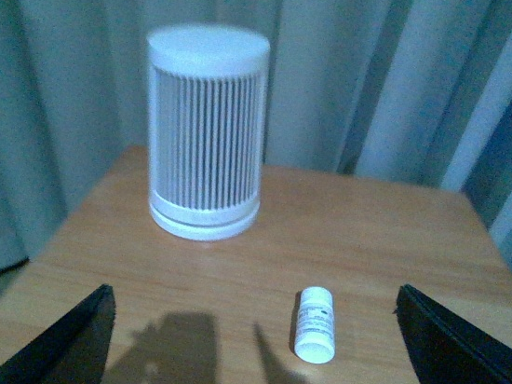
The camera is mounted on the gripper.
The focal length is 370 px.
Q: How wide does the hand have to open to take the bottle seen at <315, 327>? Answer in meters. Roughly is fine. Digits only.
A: 0.03
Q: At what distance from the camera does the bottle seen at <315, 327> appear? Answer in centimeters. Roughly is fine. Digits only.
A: 28
